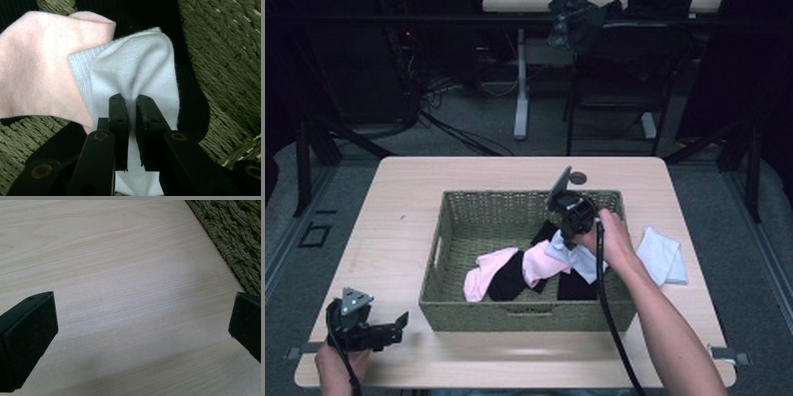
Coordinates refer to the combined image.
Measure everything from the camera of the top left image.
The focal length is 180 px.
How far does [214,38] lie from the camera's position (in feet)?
0.485

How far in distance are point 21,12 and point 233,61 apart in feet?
0.563

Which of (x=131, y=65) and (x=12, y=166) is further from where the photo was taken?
(x=12, y=166)

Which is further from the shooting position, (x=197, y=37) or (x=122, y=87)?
(x=197, y=37)

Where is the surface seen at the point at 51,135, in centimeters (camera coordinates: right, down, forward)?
(-7.3, 3.5, 15.6)

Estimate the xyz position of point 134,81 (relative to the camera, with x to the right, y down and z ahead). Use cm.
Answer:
(0.2, -1.0, 10.9)

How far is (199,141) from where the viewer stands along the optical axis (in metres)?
0.162

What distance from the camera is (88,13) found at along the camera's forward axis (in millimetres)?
127

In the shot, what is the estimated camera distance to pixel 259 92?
159 millimetres

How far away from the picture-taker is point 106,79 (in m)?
0.104

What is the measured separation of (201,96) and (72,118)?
110 millimetres

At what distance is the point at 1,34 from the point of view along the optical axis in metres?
0.114

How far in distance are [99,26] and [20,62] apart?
6.2 cm

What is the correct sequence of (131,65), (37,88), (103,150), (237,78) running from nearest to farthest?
1. (103,150)
2. (131,65)
3. (37,88)
4. (237,78)

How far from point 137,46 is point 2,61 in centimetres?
9.3

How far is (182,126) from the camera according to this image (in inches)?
6.14

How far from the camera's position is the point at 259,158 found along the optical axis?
147 millimetres
